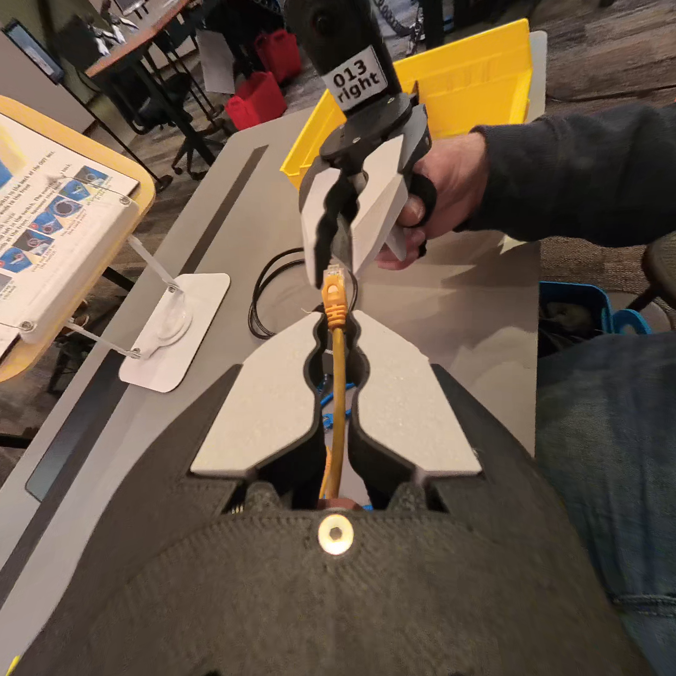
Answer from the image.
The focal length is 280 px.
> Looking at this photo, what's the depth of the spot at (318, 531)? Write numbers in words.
Fifty millimetres
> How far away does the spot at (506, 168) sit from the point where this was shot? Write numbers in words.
Two hundred thirty-two millimetres
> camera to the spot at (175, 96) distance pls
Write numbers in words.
Two thousand one hundred seventy-one millimetres
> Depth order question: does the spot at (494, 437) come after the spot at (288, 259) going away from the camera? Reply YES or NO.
NO
